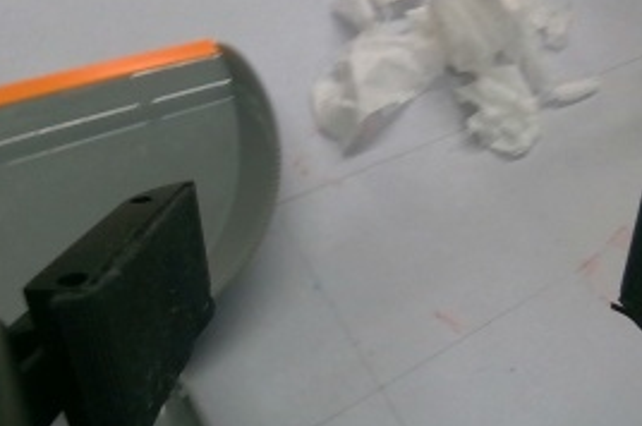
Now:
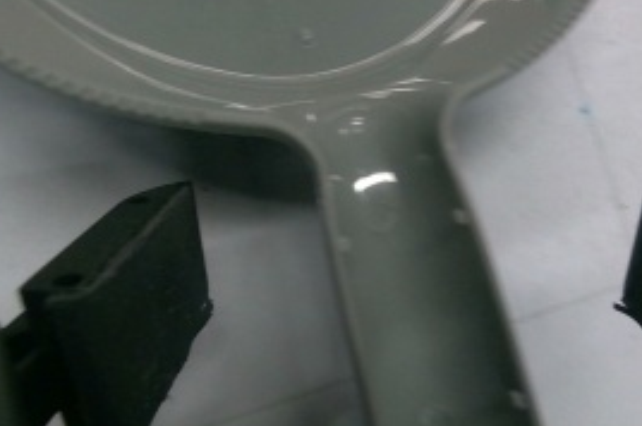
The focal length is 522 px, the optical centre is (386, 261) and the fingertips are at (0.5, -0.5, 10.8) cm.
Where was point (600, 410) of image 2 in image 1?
out of view
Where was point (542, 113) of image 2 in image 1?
[286, 296]
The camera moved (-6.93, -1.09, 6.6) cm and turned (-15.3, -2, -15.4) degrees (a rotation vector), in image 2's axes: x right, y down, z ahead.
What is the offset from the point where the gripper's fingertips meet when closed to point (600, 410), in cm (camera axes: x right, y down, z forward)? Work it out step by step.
Match in image 1: out of view, so can't triangulate
Depth by eye ≈ 13.1 cm
Right of the camera = (x − centre x) × depth ÷ focal length = (600 − 386) × 13.1 ÷ 522 = 5.4 cm
Down from the camera = (y − centre y) × depth ÷ focal length = (410 − 261) × 13.1 ÷ 522 = 3.7 cm
Offset = (right, down, depth) − fingertips = (5.4, 3.7, 13.1) − (0.5, -0.5, 10.8) = (4.9, 4.2, 2.3) cm
Between the fingers? no
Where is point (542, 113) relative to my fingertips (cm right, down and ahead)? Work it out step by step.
Match in image 1: (286, 296)
Lens distortion: small
Without the rotation = (286, 296) rotated by (15.3, 2, 15.4) degrees = (316, 131)
Shift in x = 316 − 542 = -226 px
Pixels from centre = 316 − 386 = -70 px
Depth = (focal length × move right − pixels from centre × move ahead) ÷ shift = (522 × (-6.93) − (-70) × 6.6) ÷ (-226) = (-3617.46 − (-462)) ÷ (-226) = -3155.46 ÷ (-226) = 14.0 cm
Right of the camera = (x − centre x) × depth ÷ focal length = (542 − 386) × 14.0 ÷ 522 = 4.2 cm
Down from the camera = (y − centre y) × depth ÷ focal length = (113 − 261) × 14.0 ÷ 522 = -4.0 cm
Offset = (right, down, depth) − fingertips = (4.2, -4.0, 14.0) − (0.5, -0.5, 10.8) = (3.7, -3.5, 3.2) cm
Between the fingers? no
